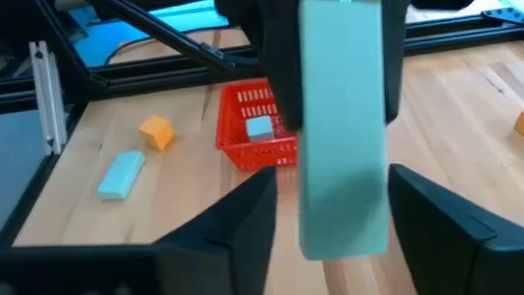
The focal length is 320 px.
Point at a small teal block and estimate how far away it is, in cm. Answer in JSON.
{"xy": [115, 186], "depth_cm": 36.5}
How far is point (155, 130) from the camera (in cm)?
40.9
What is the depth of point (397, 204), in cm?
9.4
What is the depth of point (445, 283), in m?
0.07
